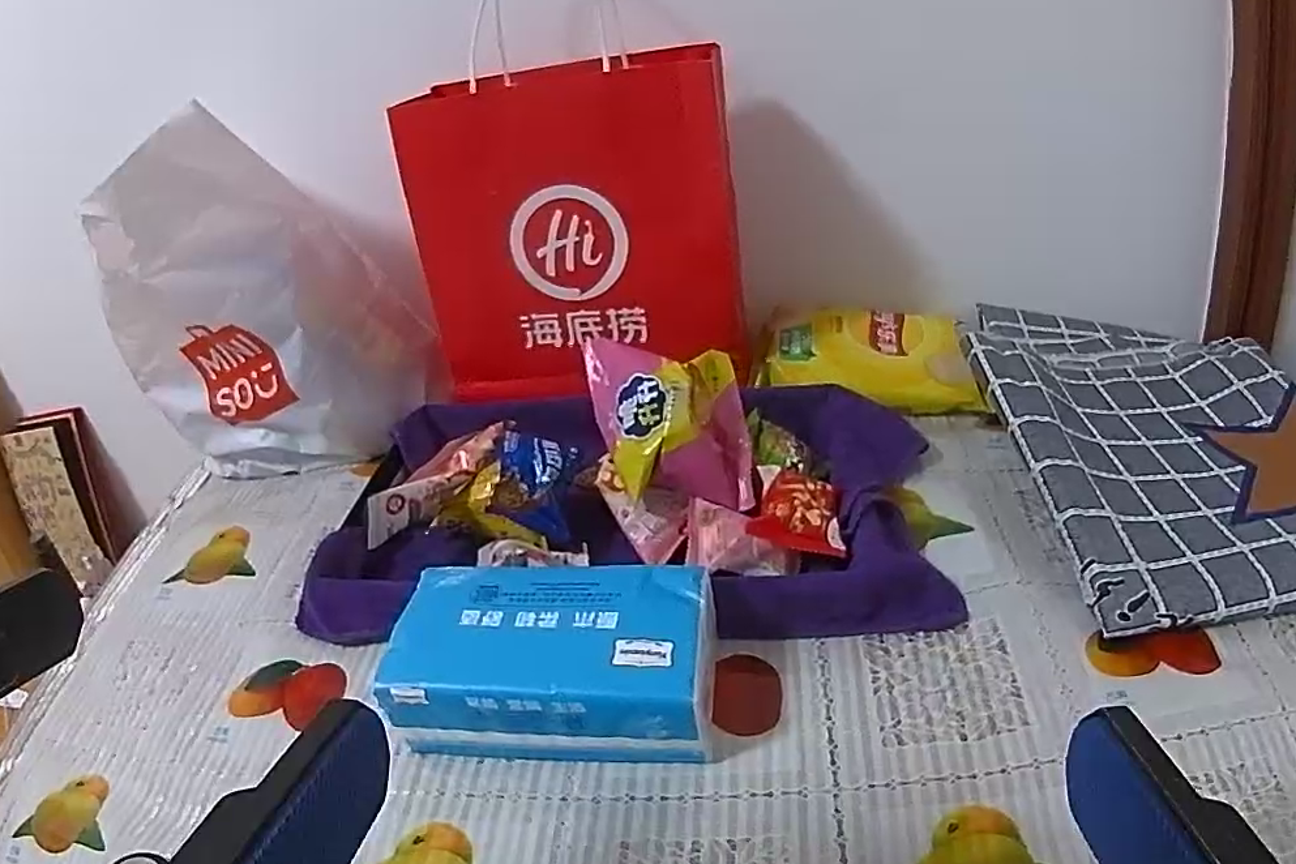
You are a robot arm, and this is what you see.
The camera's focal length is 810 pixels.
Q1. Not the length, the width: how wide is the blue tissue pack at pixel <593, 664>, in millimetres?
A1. It's about 92 millimetres across.

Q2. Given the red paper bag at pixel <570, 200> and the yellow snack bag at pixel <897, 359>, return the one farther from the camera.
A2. I think the yellow snack bag.

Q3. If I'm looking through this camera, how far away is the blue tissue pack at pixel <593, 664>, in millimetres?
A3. Roughly 343 millimetres from the viewpoint.

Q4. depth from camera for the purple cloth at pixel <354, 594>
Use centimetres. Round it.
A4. The camera is 43 centimetres from the purple cloth at pixel <354, 594>.

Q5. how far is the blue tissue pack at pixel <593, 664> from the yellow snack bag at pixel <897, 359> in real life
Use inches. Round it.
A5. Somewhere around 14 inches.

